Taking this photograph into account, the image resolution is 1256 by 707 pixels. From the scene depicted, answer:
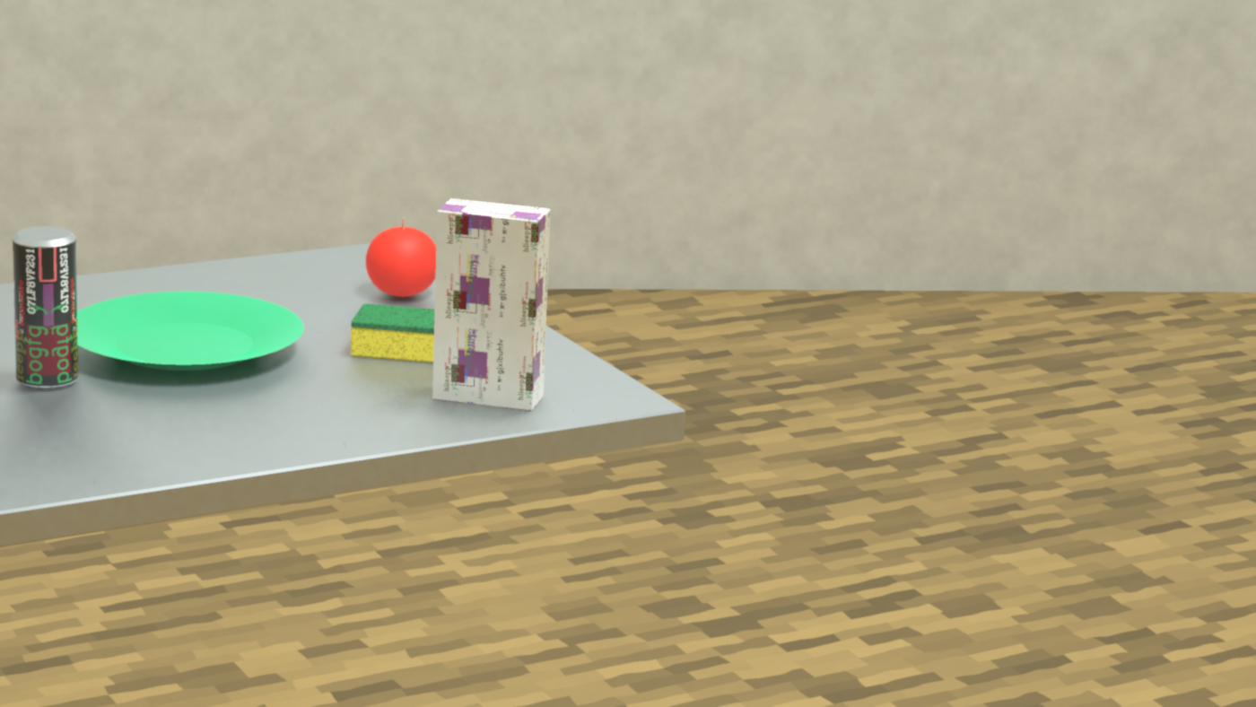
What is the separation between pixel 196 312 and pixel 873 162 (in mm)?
2756

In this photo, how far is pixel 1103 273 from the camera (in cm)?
538.8

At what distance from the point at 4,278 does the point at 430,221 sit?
30.26 inches

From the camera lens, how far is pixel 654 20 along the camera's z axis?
5.123 meters

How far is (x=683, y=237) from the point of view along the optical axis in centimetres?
526.0

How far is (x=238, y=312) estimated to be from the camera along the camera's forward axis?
2655mm

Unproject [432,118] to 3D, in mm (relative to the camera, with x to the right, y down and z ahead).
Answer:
(-350, -421, 5129)

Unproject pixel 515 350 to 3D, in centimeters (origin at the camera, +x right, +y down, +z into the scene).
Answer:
(-9.7, -0.3, 245.6)

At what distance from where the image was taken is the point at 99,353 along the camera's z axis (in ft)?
8.211

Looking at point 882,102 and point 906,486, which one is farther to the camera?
point 882,102

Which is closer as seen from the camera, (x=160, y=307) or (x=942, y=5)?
(x=160, y=307)

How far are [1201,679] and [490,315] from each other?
64.04 inches

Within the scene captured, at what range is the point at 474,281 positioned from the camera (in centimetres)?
244.5

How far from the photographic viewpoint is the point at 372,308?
261.6 centimetres

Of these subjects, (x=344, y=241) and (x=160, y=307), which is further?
(x=344, y=241)

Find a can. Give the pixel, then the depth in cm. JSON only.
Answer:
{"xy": [45, 308], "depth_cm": 243.7}

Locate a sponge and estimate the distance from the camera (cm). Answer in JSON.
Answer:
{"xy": [393, 333], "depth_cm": 257.5}

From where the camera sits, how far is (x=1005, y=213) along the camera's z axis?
17.471 ft

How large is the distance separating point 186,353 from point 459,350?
26.9 centimetres
